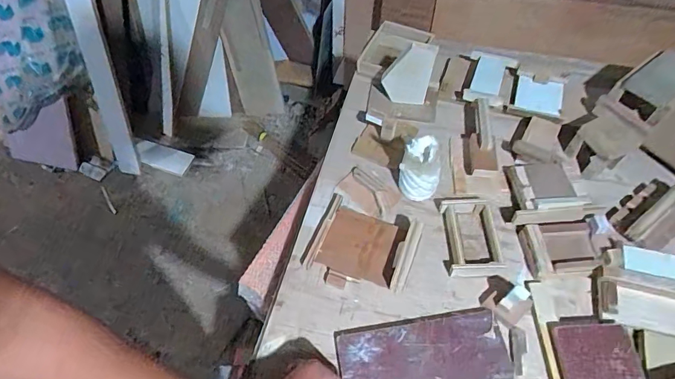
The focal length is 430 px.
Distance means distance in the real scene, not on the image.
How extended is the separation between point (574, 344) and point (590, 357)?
2.2 centimetres

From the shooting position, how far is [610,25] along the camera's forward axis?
1204 mm

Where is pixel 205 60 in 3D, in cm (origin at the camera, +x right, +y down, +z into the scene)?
(-55.6, -54.6, 182.1)

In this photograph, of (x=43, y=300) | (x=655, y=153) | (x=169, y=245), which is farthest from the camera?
(x=169, y=245)

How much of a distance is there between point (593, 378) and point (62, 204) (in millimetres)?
1820

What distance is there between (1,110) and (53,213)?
45.4 cm

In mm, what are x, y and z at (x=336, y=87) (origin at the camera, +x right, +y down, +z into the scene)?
(-4, -430, 1815)

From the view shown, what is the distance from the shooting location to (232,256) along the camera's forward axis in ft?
4.929

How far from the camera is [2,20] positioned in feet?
5.101

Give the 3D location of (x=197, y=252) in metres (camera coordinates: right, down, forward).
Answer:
(-0.489, 0.220, 1.505)

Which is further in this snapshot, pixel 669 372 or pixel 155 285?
pixel 155 285

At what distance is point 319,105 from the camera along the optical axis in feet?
6.031

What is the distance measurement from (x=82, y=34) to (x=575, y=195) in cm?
160.0

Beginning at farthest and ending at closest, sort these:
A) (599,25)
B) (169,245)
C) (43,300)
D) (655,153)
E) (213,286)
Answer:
(169,245) > (213,286) > (599,25) > (655,153) > (43,300)

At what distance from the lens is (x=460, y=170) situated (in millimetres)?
732

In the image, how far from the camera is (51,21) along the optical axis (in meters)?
1.508

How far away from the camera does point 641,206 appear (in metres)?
0.675

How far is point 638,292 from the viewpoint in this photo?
0.598 meters

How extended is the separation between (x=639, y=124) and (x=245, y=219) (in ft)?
4.018

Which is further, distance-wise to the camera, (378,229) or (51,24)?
(51,24)

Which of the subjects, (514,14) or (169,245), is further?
(169,245)

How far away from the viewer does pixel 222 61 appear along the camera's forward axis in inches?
70.72

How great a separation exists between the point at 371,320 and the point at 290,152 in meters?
1.181
